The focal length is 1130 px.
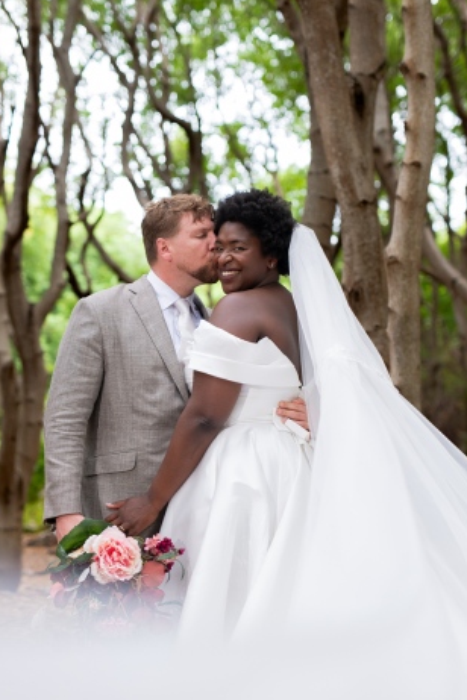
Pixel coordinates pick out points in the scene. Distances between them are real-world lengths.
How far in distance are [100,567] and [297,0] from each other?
266 centimetres

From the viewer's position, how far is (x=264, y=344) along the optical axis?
3671 millimetres

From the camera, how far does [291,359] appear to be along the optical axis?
12.5 feet

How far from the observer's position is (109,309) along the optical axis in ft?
12.8

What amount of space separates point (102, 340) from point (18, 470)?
5906mm

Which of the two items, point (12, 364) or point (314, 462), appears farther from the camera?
point (12, 364)

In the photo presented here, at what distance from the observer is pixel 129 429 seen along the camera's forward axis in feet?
12.6

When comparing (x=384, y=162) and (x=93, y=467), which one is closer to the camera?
(x=93, y=467)

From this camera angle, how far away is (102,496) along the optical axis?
3.85 metres

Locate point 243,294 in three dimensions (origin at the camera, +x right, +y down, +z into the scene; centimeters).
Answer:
(3, -18, 371)

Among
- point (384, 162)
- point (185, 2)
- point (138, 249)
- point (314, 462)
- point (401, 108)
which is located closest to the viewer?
point (314, 462)

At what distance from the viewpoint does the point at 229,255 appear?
149 inches

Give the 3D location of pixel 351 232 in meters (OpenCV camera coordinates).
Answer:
(0.48, -0.48, 4.69)

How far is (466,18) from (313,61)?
3.50 meters

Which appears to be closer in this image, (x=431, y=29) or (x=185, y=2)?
(x=431, y=29)

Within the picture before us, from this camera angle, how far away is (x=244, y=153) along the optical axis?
14.3 metres

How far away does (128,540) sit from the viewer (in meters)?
3.40

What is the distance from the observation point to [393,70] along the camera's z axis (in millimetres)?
12659

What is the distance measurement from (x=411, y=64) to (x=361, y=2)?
724mm

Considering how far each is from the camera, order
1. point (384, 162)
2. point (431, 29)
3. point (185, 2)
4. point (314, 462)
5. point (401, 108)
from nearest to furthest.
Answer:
1. point (314, 462)
2. point (431, 29)
3. point (384, 162)
4. point (185, 2)
5. point (401, 108)

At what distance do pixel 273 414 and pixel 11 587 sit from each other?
581cm

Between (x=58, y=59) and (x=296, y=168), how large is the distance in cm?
970

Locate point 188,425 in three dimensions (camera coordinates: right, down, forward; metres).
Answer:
(-0.14, 0.24, 3.62)
